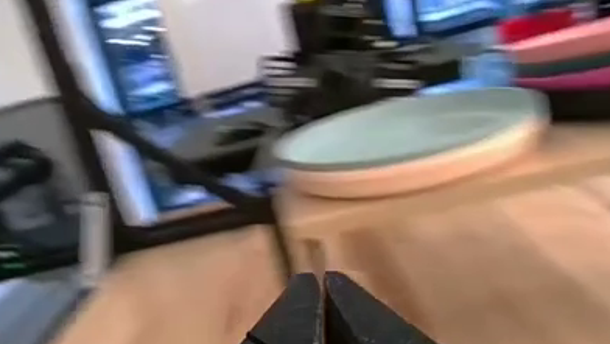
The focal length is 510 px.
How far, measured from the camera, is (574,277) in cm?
44.6

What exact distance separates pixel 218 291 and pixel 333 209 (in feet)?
1.03

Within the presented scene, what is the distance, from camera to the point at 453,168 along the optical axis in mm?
296

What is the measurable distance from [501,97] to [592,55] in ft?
0.25

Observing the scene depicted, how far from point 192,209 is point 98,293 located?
0.26m

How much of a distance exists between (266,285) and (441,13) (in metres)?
3.46

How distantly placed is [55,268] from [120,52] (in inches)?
120.53

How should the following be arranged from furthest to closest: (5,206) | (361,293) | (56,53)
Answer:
(5,206) → (56,53) → (361,293)

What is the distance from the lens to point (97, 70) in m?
3.58

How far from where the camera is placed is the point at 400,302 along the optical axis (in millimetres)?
467

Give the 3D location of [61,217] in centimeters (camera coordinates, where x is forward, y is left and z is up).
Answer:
(90.4, 45.3, -8.4)

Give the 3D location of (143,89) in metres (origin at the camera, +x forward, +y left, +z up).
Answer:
(3.578, 1.152, 0.584)

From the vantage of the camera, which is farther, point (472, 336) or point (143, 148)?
point (143, 148)

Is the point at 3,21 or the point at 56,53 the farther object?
the point at 3,21

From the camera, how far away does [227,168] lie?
1.09m

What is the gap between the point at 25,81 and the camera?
9.212 ft

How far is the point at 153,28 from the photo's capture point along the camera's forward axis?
345.1 cm

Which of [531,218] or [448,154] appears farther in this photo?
[531,218]

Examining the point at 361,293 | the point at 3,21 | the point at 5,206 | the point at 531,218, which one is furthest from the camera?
the point at 3,21

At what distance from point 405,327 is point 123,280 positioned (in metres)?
0.66

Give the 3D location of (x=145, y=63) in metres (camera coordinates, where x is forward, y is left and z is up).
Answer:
(3.524, 1.120, 0.758)

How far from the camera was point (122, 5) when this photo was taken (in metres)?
3.46

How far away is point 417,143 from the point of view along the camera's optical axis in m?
0.41
